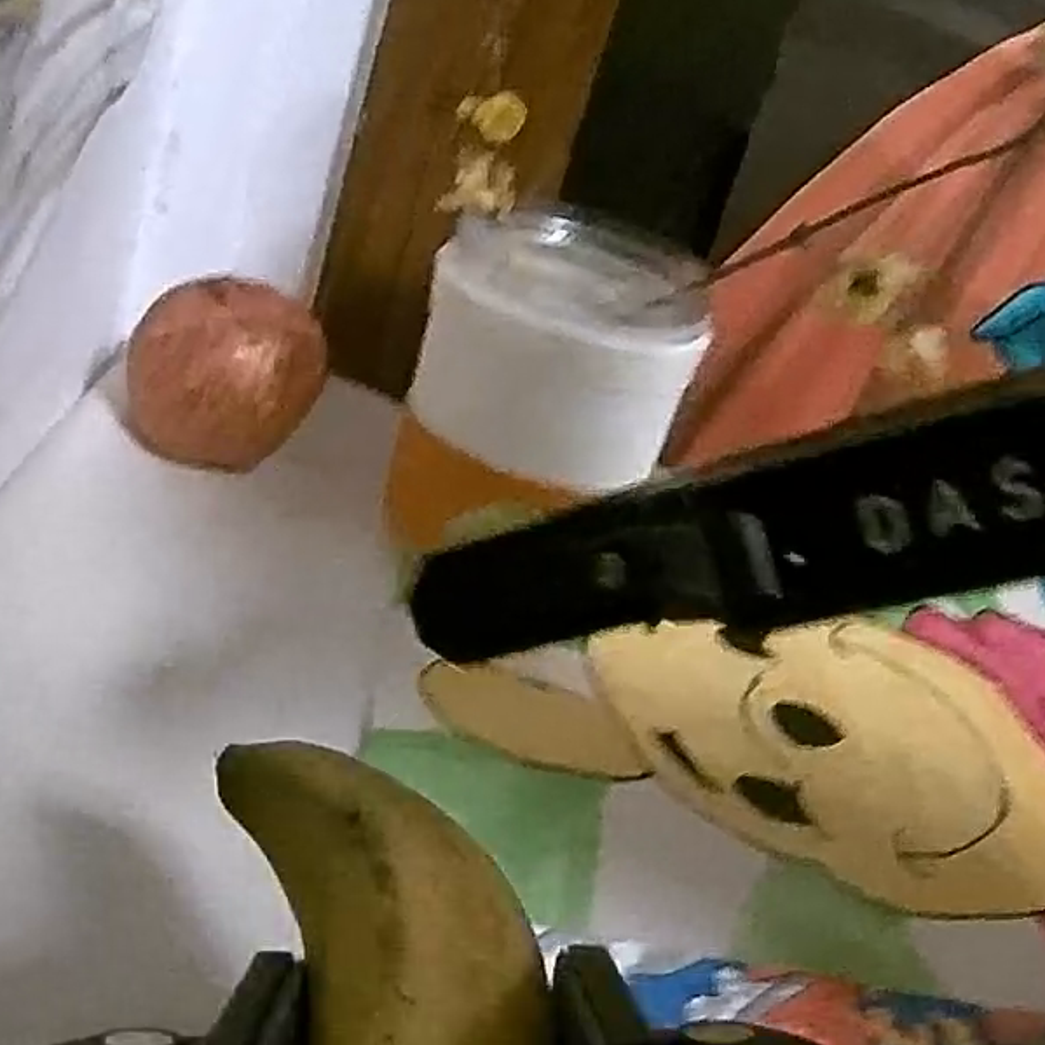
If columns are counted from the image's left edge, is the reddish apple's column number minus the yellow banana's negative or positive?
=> Negative
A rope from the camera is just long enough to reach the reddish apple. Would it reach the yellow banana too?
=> Yes
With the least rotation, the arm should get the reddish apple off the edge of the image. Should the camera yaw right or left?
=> Right
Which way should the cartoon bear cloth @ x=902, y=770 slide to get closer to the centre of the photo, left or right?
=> Left
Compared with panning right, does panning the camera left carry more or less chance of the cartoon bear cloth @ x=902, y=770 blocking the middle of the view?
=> Less
